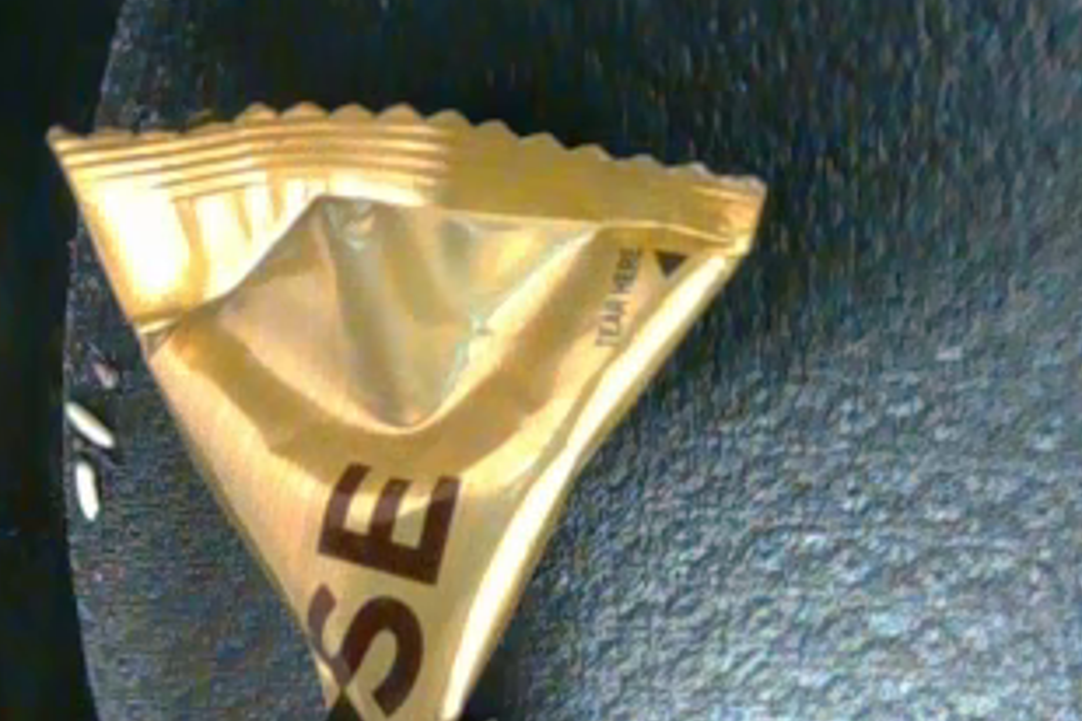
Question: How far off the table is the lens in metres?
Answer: About 0.091 m.

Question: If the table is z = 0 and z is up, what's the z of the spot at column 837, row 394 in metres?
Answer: About 0.000 m.

